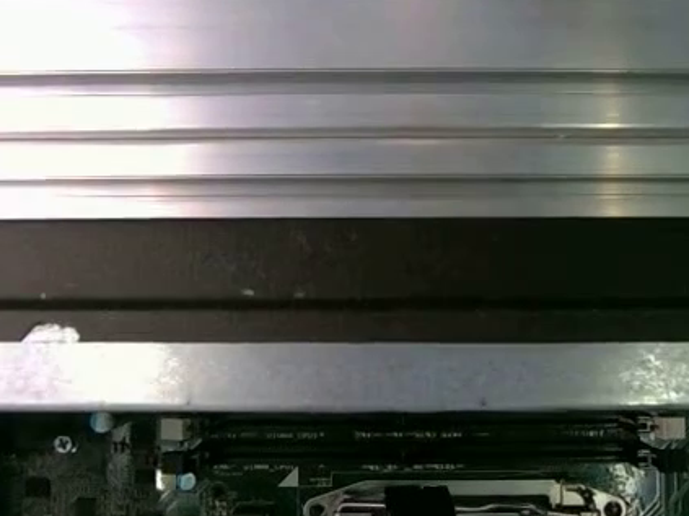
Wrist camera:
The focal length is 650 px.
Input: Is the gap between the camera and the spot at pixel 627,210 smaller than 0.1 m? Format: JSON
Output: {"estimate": false}
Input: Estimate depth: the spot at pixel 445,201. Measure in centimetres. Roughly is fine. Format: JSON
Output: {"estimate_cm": 24}
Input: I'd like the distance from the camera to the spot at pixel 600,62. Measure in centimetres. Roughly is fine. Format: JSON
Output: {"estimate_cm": 24}
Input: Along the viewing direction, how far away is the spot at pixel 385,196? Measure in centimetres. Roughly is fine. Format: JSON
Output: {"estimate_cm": 24}
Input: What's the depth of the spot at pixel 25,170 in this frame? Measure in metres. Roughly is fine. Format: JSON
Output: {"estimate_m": 0.25}
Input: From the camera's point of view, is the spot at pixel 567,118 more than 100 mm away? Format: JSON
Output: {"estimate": true}
